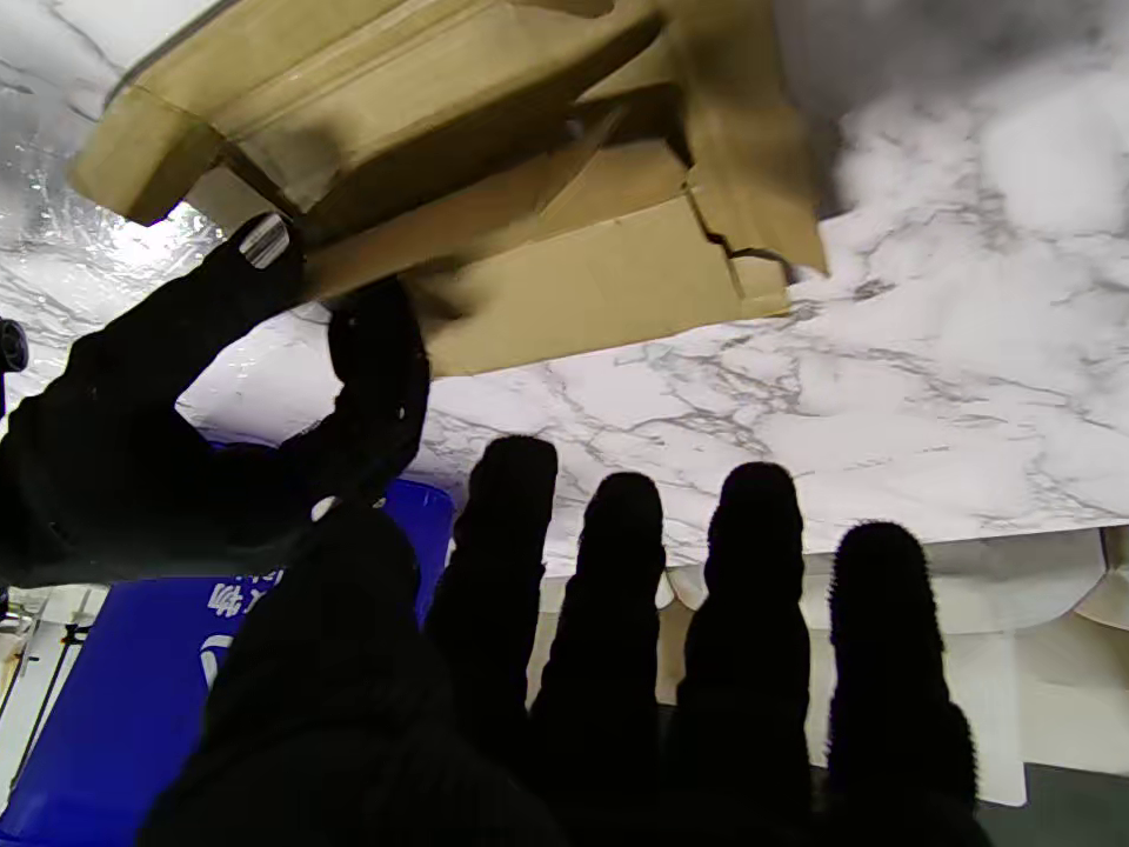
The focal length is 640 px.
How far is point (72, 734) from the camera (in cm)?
34.0
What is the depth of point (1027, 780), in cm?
54.8
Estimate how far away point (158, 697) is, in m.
0.36
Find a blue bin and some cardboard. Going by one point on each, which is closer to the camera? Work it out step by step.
Blue bin: at (117, 739), depth ≈ 34.4 cm
Cardboard: at (529, 154), depth ≈ 18.8 cm
Compare the depths: 18.8 < 34.4
Answer: cardboard
